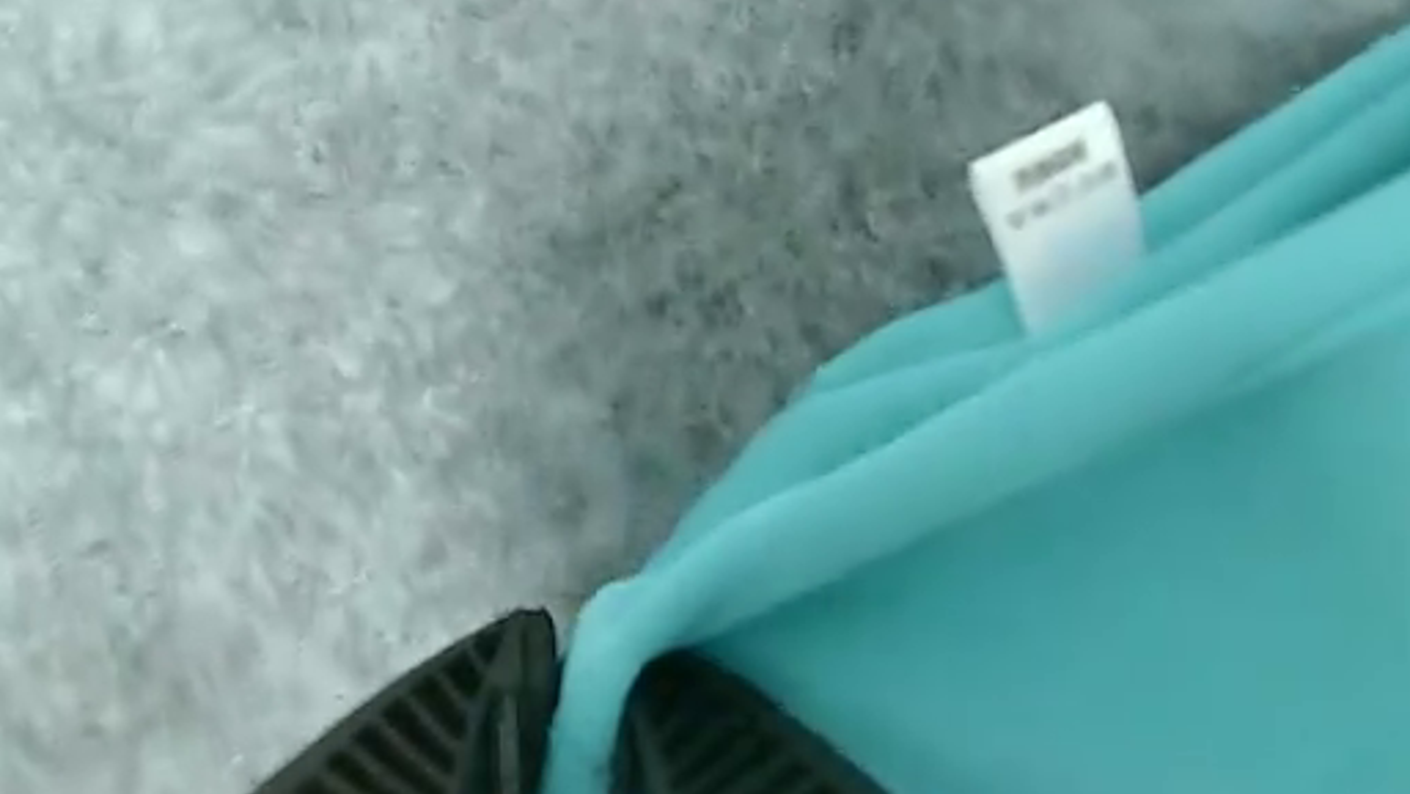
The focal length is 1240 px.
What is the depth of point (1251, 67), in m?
0.125
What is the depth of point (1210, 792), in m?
0.124
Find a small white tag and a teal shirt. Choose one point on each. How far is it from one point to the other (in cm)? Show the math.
Small white tag: pixel (1054, 207), depth ≈ 12.3 cm
Teal shirt: pixel (1136, 611), depth ≈ 12.3 cm
Gap in the image plane ≈ 4.1 cm
Depth gap = 12.3 - 12.3 = 0.0 cm
Total distance = √(gap in the image plane² + depth gap²) = √(4.1² + 0.0²) = 4.1 cm
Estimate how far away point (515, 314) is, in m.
0.143
